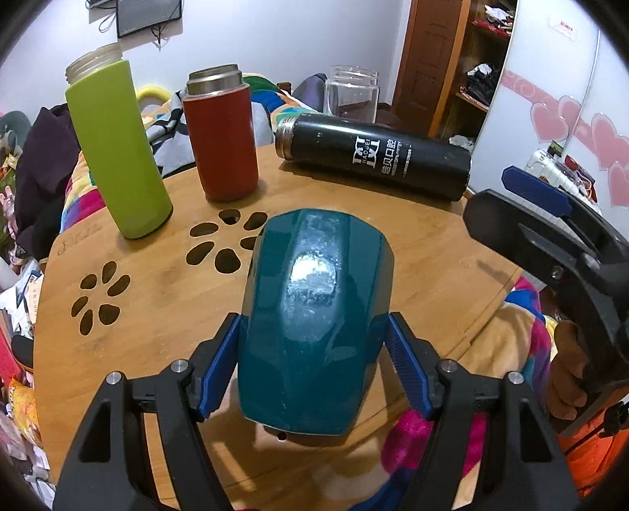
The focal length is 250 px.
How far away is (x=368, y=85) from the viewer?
0.764 ft

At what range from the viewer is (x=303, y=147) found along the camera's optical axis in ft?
0.779

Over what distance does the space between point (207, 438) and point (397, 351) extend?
0.371 ft

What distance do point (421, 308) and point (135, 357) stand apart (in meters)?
0.204

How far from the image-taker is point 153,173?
0.181 meters

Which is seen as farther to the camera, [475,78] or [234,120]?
[475,78]

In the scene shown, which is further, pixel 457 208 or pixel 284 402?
pixel 457 208

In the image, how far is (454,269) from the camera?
187 mm

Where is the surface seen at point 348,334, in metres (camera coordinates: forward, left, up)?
(0.090, -0.013, -0.030)

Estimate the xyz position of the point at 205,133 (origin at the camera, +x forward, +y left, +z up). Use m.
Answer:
(0.173, 0.091, 0.101)

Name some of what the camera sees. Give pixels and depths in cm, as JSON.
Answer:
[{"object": "teal cup", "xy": [315, 315], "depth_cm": 8.8}, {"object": "table", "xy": [155, 315], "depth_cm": 14.8}]

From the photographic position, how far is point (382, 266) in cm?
10.7

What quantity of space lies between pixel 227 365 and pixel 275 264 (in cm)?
4.6

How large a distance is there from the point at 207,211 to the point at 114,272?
112 millimetres

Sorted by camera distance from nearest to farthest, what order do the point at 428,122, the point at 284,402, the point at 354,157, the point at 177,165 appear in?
the point at 284,402 < the point at 354,157 < the point at 177,165 < the point at 428,122

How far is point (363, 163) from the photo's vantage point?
23.1cm

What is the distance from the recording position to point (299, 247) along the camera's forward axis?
98 mm

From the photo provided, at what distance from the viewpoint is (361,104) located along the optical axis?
24.8 centimetres
